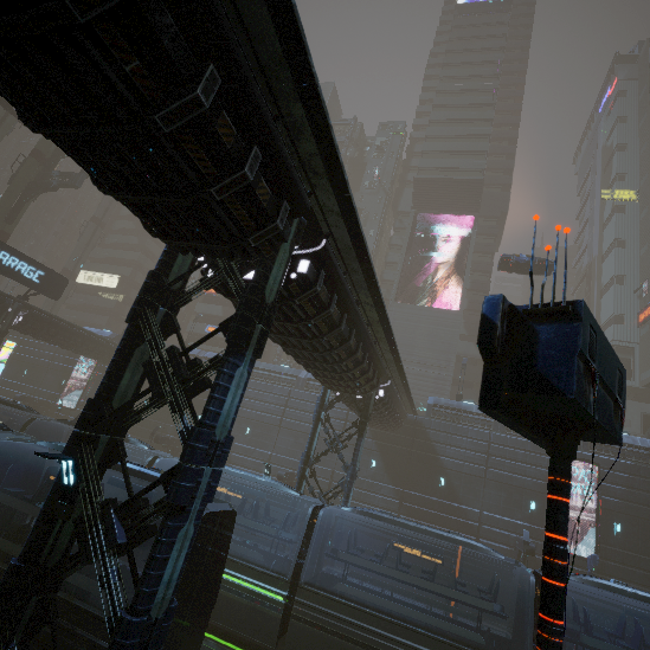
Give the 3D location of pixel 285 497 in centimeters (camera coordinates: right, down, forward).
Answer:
(-317, 1430, 3142)

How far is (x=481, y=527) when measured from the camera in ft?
90.6

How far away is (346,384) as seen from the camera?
59.0 feet

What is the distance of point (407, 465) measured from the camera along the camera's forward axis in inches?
1224

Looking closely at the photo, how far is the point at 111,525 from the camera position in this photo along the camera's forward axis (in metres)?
6.87

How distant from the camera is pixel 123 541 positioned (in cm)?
681

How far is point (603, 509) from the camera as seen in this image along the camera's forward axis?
85.6 feet

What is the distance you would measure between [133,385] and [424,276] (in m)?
66.5

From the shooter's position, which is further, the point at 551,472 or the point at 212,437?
the point at 212,437

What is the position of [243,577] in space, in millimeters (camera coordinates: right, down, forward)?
(-3132, 9762, 14758)

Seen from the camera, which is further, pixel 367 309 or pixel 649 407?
pixel 649 407

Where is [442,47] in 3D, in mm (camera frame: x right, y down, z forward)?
(21789, -51233, 69509)

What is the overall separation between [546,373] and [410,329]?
43.3m

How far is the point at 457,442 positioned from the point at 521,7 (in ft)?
271

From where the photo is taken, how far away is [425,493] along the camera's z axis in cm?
2973

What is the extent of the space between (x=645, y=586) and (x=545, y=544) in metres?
30.4

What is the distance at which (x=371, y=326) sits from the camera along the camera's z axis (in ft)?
50.4

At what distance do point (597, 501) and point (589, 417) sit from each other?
2903 centimetres

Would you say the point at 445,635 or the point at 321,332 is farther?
the point at 445,635

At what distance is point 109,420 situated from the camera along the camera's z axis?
789 centimetres

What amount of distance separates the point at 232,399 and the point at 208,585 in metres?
6.46

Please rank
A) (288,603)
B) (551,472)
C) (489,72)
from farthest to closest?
(489,72), (288,603), (551,472)

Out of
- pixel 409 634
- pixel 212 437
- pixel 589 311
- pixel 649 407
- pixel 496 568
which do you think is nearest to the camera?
pixel 589 311
